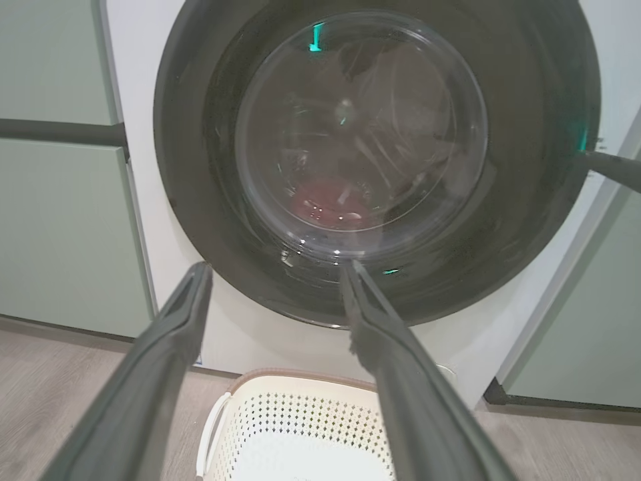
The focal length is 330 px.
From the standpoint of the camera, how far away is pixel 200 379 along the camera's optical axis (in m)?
0.68

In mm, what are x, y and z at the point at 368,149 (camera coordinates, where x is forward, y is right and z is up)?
(424, 60, 115)

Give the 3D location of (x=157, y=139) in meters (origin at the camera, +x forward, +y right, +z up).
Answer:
(0.376, -0.197, 0.123)

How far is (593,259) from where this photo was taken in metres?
0.47

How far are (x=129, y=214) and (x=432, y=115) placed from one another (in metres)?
0.44

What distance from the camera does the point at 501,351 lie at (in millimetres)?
564

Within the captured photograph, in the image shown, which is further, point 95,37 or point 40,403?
point 40,403

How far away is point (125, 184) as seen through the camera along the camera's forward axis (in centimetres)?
45.2

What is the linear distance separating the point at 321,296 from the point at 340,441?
0.918ft

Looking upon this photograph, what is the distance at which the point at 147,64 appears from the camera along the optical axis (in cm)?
35.9

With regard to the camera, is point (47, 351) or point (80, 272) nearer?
point (80, 272)

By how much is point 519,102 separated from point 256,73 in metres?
0.28

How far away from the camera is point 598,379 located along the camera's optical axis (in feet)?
1.96

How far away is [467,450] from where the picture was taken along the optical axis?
5.6 centimetres

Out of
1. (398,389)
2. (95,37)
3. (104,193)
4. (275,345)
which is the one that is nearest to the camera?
(398,389)

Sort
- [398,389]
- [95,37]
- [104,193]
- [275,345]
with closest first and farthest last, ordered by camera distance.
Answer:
[398,389], [95,37], [104,193], [275,345]

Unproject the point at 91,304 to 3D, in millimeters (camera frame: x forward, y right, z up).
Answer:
(596, -444, -126)

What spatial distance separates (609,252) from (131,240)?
687 millimetres

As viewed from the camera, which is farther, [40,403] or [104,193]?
[40,403]

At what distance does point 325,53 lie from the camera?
14.30 inches

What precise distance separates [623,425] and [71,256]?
111.6 centimetres

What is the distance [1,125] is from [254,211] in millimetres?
397

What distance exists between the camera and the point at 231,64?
34.7cm
